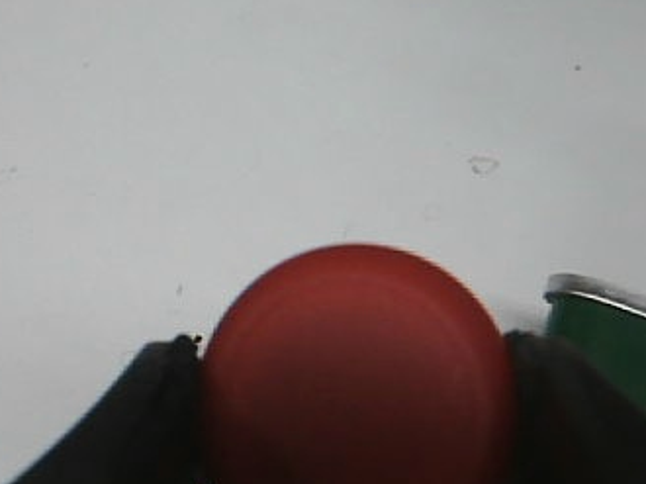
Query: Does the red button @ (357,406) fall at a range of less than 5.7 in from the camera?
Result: Yes
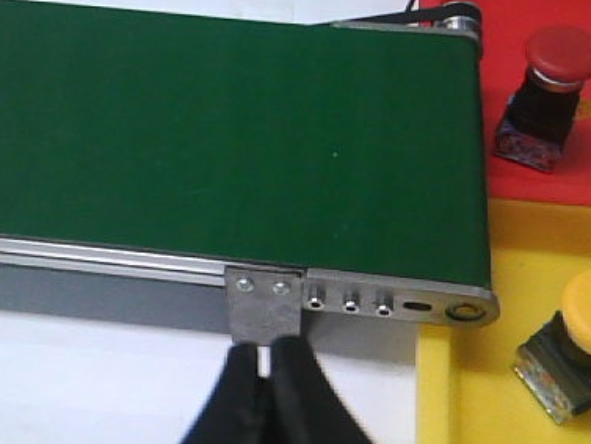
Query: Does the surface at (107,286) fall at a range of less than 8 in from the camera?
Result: No
